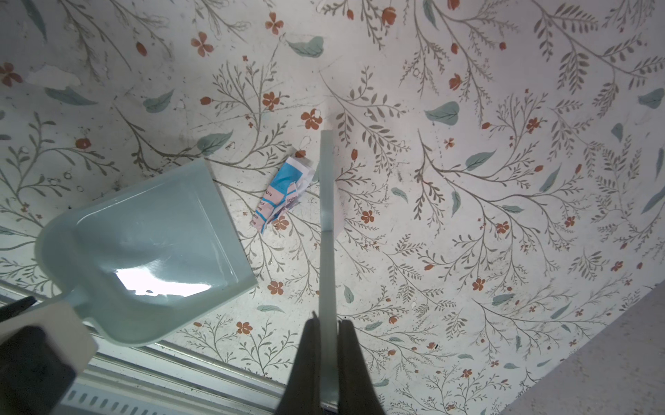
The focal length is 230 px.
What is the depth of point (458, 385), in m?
0.365
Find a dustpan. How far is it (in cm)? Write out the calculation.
Pixel: (144, 260)
Opposite edges: (112, 196), (169, 333)
Apparent size = √((169 - 112)² + (333 - 196)²) = 148 px
Real size ≈ 12.7 cm
Distance = focal length × real size / apparent size = 230 × 12.7 / 148 = 19.7 cm
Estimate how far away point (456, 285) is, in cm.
29.0
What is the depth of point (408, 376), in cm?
34.0
